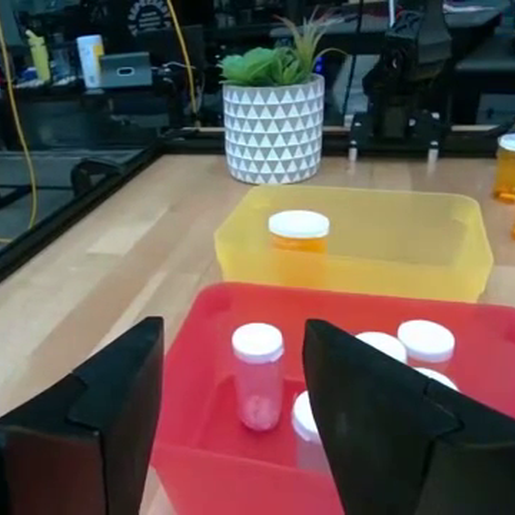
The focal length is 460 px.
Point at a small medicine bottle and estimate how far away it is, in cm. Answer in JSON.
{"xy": [258, 336], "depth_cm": 24.6}
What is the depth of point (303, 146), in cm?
60.1
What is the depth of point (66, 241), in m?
0.524
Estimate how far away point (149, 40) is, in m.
2.102
